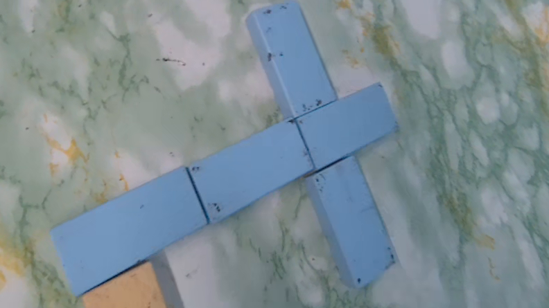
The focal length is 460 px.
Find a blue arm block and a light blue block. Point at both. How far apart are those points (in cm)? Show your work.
Blue arm block: at (280, 32), depth ≈ 26.0 cm
Light blue block: at (353, 121), depth ≈ 26.5 cm
Difference in the image plane ≈ 6.3 cm
Depth difference = 26.5 − 26.0 = 0.5 cm
Straight-line distance = √(difference in the image plane² + depth difference²) = √(6.3² + 0.5²) = 6.3 cm
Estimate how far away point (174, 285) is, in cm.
22.2
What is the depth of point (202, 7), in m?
0.258
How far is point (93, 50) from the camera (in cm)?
22.9
